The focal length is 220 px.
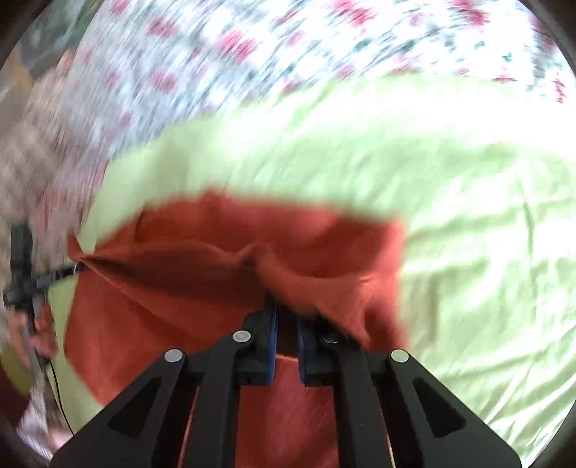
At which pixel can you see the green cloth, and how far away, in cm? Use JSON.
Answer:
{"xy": [468, 216], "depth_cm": 11.1}

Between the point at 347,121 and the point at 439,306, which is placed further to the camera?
the point at 347,121

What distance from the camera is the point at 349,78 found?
191mm

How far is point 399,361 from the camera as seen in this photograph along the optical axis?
0.202 feet

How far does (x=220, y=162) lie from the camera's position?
22.8 centimetres

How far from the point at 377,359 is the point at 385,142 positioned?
0.163 metres

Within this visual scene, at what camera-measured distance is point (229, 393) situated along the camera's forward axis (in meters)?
0.051

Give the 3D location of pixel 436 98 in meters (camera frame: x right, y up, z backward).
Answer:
(0.145, 0.137, -0.145)

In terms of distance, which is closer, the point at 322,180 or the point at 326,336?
the point at 326,336

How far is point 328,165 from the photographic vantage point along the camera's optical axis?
174 mm

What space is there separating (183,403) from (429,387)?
80 mm

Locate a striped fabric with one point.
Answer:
(29, 144)

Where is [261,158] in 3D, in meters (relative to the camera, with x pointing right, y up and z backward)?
(-0.023, 0.079, -0.207)

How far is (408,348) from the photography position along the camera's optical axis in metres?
0.102

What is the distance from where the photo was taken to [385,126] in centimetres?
16.4

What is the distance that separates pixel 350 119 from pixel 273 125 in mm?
82

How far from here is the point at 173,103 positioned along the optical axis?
0.283 meters

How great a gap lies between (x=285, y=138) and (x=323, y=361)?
0.650ft

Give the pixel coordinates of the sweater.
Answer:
(306,281)

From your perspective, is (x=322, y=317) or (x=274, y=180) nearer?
(x=322, y=317)
